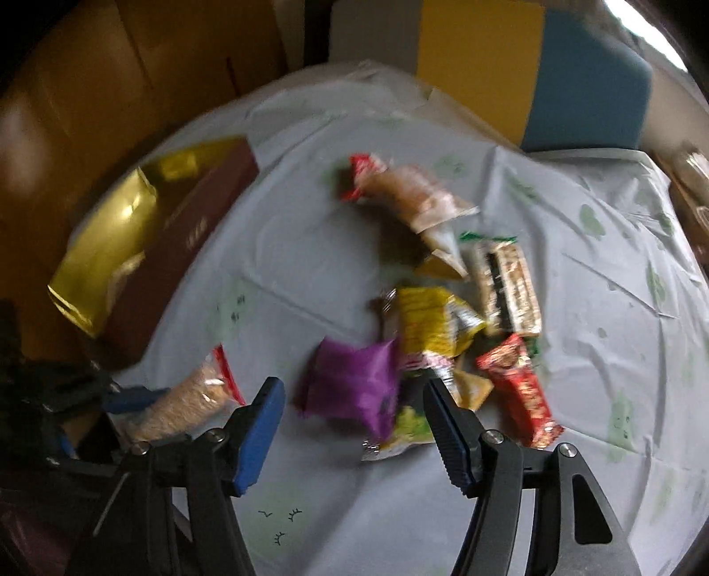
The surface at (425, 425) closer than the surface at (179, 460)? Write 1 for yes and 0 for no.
0
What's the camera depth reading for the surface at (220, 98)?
87.5 centimeters or so.
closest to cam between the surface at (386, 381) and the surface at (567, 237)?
That's the surface at (386, 381).
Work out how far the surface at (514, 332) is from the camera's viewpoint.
Maybe 16.2 centimeters.
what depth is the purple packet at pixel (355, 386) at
Approximately 13.9 centimeters.
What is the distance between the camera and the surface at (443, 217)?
About 20.4 centimeters.
